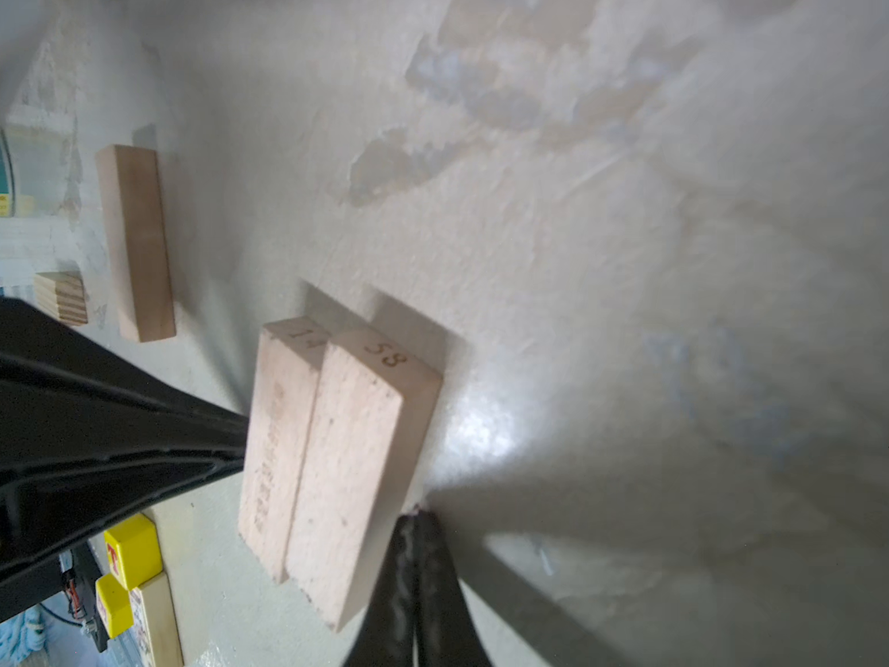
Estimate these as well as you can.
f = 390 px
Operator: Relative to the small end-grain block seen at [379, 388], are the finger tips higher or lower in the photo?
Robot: lower
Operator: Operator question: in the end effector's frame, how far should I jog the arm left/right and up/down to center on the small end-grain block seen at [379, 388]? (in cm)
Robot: left: 0.7 and up: 3.8
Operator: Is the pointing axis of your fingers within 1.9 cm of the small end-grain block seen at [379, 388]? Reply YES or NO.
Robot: NO
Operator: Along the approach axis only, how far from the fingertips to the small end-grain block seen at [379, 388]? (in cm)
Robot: 0.6
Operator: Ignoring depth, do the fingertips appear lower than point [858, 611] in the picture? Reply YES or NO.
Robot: NO
